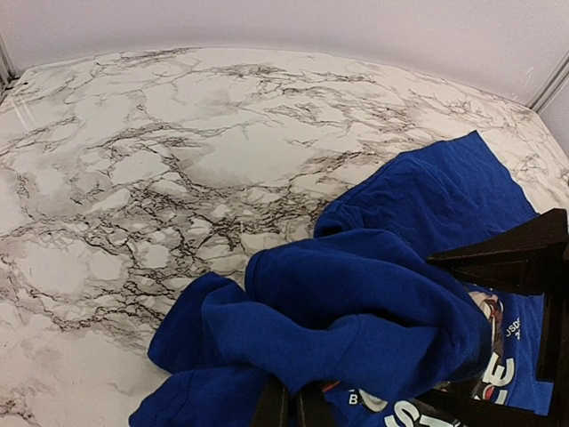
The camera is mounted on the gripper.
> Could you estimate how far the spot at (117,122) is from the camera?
Roughly 29 cm.
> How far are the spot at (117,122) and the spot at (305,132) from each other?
Roughly 22 cm.
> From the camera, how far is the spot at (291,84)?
Roughly 37 cm.
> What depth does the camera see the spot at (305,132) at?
Roughly 33 cm.
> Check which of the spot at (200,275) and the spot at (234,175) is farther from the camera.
The spot at (234,175).
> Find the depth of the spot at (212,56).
Roughly 38 cm.
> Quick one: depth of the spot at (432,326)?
Roughly 11 cm.
